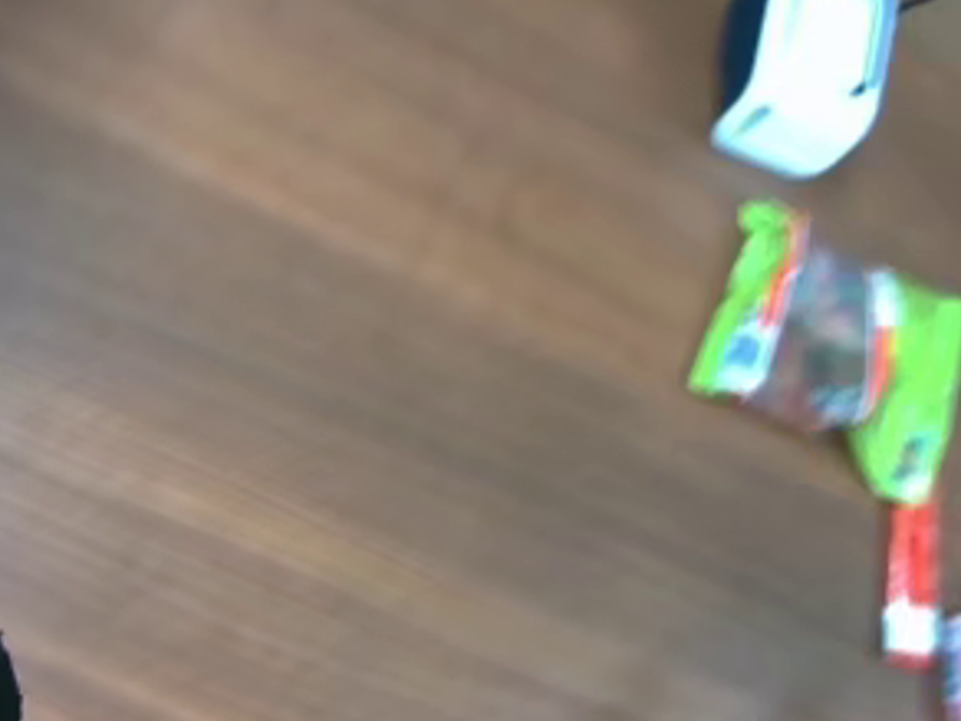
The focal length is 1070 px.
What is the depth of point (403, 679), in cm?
45.9
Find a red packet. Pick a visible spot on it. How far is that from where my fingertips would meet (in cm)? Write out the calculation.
Where the fingertips would meet: pixel (539, 667), depth ≈ 9.5 cm
Red packet: pixel (916, 518), depth ≈ 63.4 cm
Ahead = object depth - fingertip depth = 63.4 - 9.5 = 53.9 cm
Right of the fingertips ≈ 21.9 cm
Down from the fingertips ≈ 10.2 cm
Straight-line distance = √(ahead² + right² + down²) = √(53.9² + 21.9² + 10.2²) = 59.1 cm
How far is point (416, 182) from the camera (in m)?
0.556
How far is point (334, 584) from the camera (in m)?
0.460
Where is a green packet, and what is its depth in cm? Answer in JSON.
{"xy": [834, 347], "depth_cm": 60.5}
